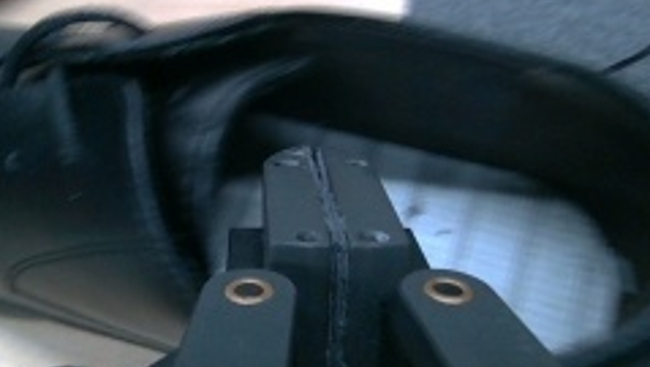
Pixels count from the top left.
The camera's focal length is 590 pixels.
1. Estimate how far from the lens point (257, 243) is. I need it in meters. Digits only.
0.094
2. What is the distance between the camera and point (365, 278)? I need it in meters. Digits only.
0.082
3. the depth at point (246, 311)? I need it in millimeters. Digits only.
70
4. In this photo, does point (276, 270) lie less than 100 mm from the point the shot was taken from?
Yes
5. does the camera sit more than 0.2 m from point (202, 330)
No
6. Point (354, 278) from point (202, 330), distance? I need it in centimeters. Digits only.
2.4
